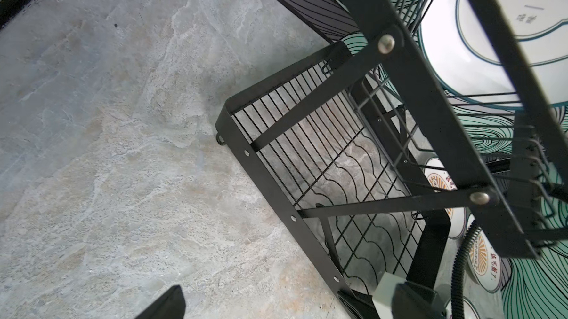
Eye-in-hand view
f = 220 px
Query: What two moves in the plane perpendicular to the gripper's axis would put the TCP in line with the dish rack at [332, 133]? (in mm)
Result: right 88 mm, down 39 mm
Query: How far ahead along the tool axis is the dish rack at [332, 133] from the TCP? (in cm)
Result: 33.6 cm
